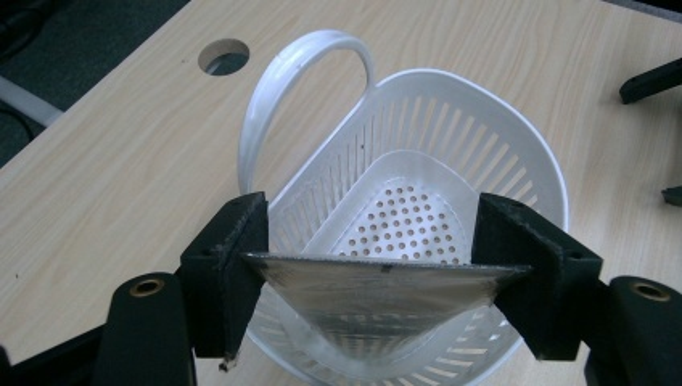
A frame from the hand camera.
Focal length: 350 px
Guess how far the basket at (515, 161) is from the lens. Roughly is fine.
18 cm
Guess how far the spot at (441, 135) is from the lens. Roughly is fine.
22 cm
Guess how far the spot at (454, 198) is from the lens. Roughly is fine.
25 cm
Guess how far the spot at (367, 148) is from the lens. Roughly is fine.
21 cm
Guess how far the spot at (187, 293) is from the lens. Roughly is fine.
7 cm
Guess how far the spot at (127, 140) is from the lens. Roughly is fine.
29 cm
